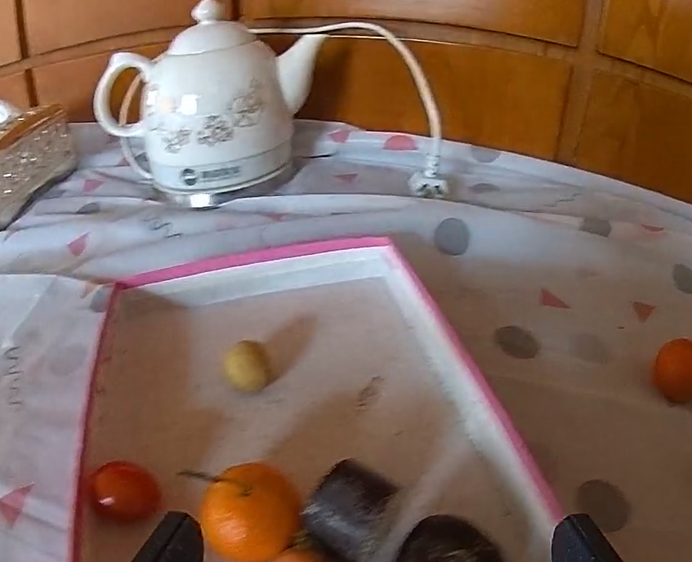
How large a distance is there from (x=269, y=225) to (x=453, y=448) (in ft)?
0.747

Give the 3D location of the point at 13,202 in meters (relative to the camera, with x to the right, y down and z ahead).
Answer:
(-0.383, -0.110, 0.488)

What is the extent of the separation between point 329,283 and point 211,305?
0.264 ft

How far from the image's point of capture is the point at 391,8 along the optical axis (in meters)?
0.481

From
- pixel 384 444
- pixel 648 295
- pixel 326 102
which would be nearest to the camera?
pixel 384 444

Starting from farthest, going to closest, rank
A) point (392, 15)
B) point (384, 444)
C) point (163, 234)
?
point (392, 15) → point (163, 234) → point (384, 444)

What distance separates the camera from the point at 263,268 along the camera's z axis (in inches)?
12.98

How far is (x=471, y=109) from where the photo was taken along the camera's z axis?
516 millimetres

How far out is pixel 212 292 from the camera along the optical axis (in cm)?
32.5

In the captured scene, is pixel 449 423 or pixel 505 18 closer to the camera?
pixel 449 423

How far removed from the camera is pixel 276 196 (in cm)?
48.1

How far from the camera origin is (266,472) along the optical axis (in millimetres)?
181

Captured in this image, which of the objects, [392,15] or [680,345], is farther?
[392,15]

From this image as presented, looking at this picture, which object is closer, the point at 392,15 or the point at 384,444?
the point at 384,444

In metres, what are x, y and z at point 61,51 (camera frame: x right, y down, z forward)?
(-0.416, -0.360, 0.603)

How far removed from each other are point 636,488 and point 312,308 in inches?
8.58

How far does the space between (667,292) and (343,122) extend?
385 millimetres

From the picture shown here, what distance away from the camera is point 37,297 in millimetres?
345

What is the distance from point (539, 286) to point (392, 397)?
164mm

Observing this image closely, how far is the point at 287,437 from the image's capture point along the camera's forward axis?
23.4cm

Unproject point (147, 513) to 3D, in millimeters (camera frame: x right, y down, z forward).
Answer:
(-87, 96, 187)

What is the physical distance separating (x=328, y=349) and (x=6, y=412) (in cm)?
20.6

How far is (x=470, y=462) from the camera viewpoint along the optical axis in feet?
0.719
